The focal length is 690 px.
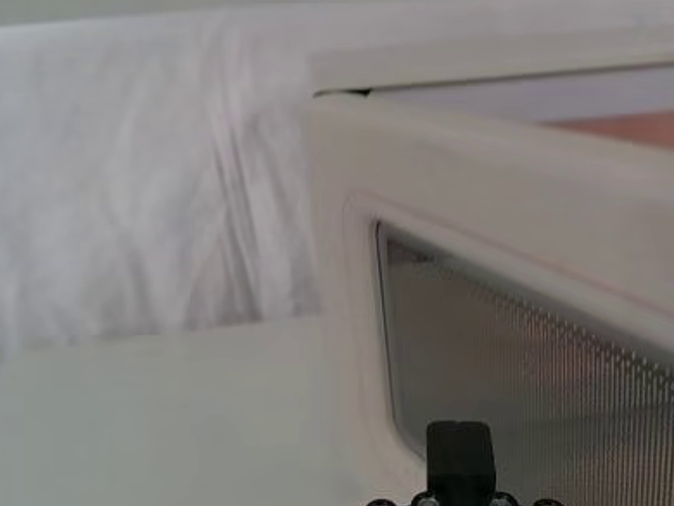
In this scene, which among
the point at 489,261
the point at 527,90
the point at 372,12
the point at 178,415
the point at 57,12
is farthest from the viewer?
the point at 57,12

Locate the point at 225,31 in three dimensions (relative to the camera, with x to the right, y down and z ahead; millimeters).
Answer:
(-109, -219, 677)

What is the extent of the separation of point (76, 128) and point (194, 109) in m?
0.115

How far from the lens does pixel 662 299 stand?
7.07 inches

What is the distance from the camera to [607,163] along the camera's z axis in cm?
18.8

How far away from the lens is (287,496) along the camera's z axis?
45.9cm

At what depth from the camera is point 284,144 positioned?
2.327 feet

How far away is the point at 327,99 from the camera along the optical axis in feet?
1.157

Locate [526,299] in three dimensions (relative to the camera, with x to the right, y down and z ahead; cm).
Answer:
(6.7, 1.6, 23.7)

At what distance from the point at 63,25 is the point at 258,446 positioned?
44.8cm

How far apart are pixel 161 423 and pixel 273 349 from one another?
0.401 ft

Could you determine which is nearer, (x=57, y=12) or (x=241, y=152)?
(x=241, y=152)

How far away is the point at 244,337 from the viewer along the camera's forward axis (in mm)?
673

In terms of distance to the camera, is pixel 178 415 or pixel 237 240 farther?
pixel 237 240

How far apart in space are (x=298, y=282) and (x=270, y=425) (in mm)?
242

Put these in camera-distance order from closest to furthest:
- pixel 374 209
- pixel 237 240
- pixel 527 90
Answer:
pixel 374 209, pixel 527 90, pixel 237 240

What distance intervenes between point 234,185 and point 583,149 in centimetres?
55.1

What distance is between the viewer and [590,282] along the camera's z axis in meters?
0.203

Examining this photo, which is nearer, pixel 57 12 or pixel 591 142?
pixel 591 142

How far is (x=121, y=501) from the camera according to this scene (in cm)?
48.0

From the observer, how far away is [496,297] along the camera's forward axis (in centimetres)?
25.2

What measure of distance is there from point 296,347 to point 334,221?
306mm

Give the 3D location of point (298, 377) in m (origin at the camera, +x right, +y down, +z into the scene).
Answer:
(-0.031, 0.103, 0.590)
